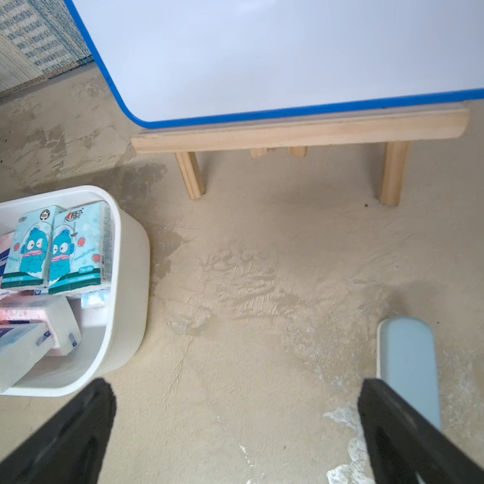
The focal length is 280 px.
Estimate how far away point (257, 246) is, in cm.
26.1
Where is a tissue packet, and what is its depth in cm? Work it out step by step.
Position in the image: (83, 234)
Endpoints: (79, 293), (83, 205)
Span in pixels = √((83 - 79)² + (293 - 205)²) = 88 px
True span ≈ 7.6 cm
Distance = focal length × true span / span in pixels = 280 × 7.6 / 88 = 24.2 cm
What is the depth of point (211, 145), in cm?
20.3
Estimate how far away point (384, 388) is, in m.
0.086
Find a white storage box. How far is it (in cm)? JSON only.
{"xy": [113, 326], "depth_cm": 21.3}
